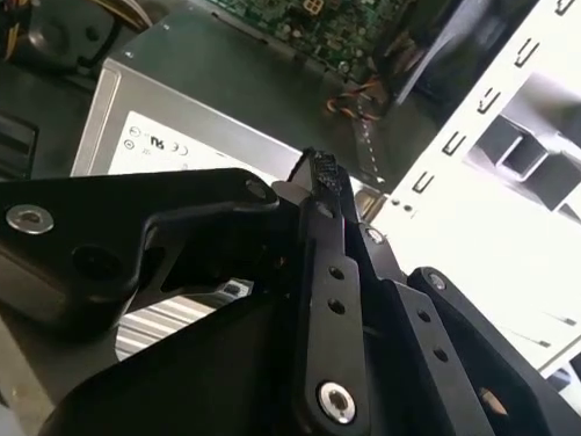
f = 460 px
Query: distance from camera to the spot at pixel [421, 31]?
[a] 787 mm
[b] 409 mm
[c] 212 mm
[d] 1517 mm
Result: [c] 212 mm
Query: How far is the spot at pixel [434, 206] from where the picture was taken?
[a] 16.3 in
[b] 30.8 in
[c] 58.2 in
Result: [a] 16.3 in
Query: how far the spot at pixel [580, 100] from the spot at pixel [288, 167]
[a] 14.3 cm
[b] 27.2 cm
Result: [b] 27.2 cm
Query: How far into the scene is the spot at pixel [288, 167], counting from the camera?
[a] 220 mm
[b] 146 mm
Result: [a] 220 mm
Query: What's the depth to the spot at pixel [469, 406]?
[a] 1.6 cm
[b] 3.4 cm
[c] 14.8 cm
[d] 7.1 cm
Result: [d] 7.1 cm
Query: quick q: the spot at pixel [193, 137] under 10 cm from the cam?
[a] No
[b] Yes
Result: [a] No
